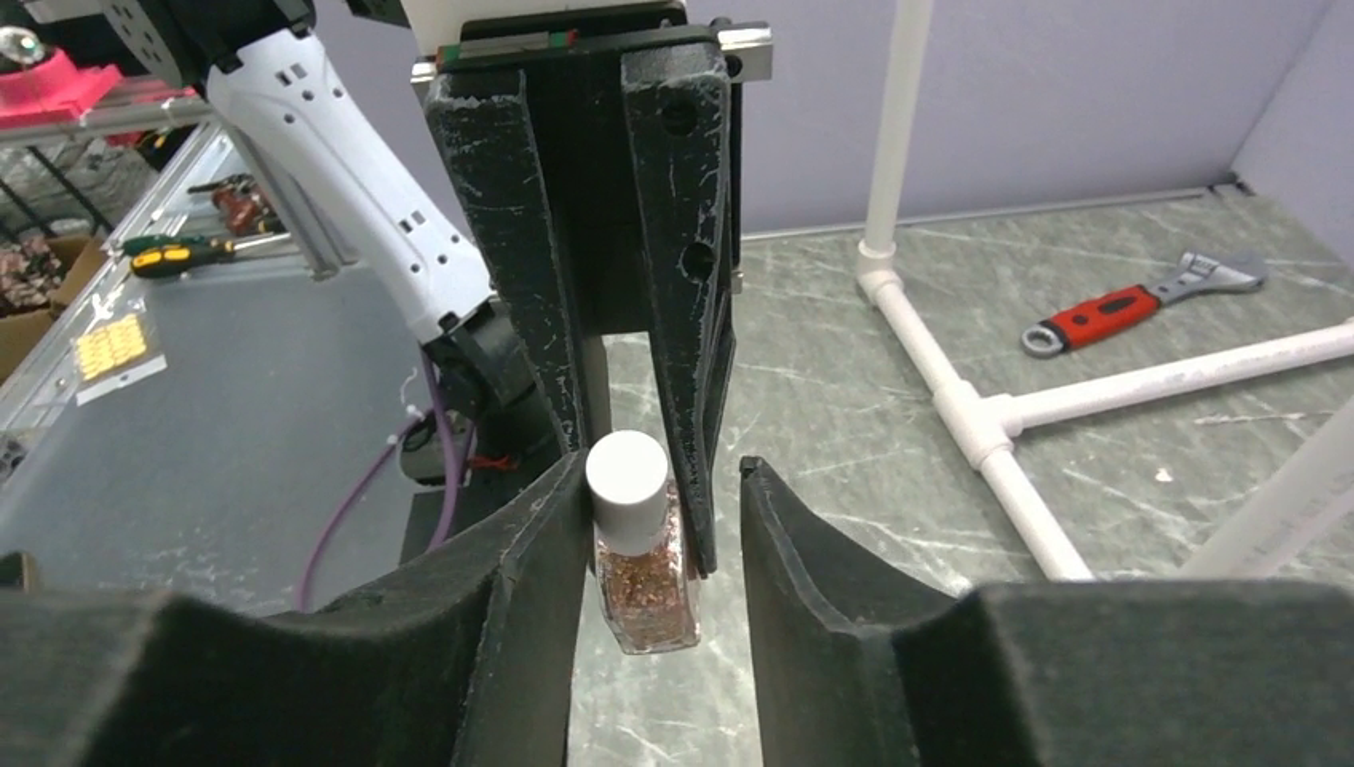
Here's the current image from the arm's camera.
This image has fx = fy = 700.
Q: in this photo, which way does the red-handled wrench near (1107, 315) have to slide to end up at the white cap near (628, 456): right or left?
A: left
Q: Does the white cap near (628, 456) measure narrower than 1 inch?
A: yes
Q: Looking at the picture, would you say the bottle near (645, 566) is left or right of the red-handled wrench near (1107, 315)?
A: left
